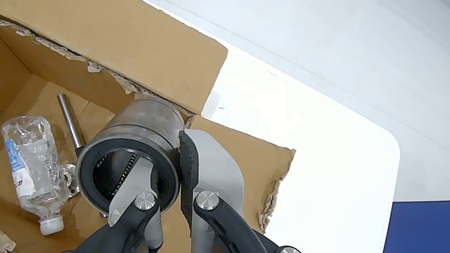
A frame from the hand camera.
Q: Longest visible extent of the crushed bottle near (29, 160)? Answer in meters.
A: 0.176 meters.
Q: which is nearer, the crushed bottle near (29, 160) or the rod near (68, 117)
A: The crushed bottle.
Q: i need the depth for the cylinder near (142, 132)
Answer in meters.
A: 0.114 meters.
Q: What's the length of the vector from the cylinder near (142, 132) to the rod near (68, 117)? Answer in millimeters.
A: 334 millimeters.
